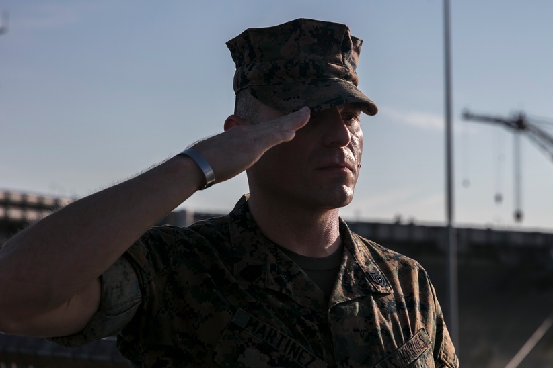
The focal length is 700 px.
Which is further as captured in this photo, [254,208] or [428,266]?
[428,266]

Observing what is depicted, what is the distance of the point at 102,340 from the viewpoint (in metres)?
3.67

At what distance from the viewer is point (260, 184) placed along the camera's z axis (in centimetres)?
245

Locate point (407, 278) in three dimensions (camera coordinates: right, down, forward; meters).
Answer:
(0.49, 0.35, 2.59)

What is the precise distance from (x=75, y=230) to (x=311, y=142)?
0.87m

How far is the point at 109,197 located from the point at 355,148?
3.05 feet

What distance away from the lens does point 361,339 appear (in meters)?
2.26

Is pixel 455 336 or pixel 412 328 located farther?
pixel 455 336

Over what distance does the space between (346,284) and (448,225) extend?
19290 mm

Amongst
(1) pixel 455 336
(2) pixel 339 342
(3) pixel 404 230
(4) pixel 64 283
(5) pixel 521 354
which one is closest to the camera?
(4) pixel 64 283

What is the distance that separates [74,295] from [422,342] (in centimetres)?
121

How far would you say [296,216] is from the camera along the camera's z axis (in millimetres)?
2402

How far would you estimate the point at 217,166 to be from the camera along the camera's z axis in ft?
6.44

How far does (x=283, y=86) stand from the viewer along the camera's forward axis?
242 centimetres

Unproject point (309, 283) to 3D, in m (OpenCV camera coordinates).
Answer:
(0.11, 0.33, 2.31)

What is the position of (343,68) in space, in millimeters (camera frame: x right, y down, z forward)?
(243, -420, 2521)

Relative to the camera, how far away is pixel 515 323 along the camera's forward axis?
36913mm

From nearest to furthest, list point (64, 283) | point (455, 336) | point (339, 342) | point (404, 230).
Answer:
point (64, 283) < point (339, 342) < point (455, 336) < point (404, 230)

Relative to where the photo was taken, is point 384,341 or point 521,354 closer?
point 384,341

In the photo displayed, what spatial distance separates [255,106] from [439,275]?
32698mm

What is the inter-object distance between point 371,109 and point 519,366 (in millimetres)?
39465

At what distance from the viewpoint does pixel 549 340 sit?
126ft

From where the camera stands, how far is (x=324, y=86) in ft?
7.76
